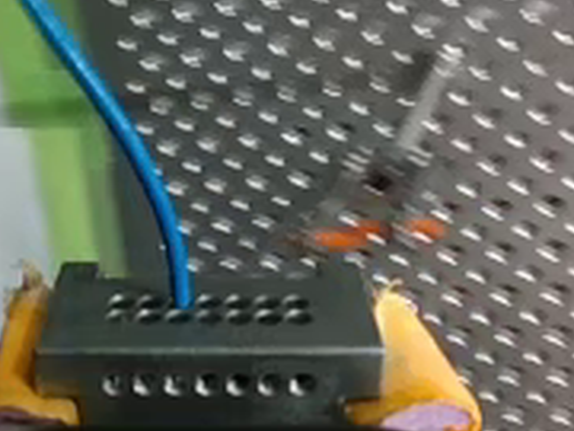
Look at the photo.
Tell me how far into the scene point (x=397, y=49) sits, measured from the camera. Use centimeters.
39.3

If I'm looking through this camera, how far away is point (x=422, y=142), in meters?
0.406

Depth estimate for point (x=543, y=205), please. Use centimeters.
40.5

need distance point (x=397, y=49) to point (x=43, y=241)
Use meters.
0.204

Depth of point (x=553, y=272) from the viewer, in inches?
16.3

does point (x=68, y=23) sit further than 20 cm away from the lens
yep

